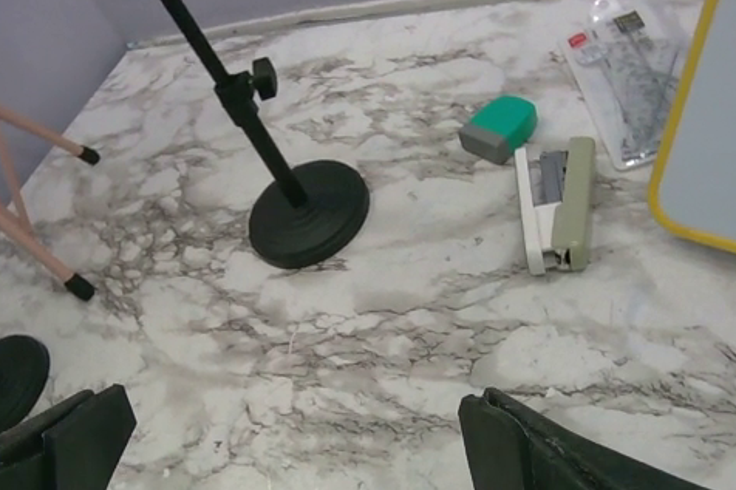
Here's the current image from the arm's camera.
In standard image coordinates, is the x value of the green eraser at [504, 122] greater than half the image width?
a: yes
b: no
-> a
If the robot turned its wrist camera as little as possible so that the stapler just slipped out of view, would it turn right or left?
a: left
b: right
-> a
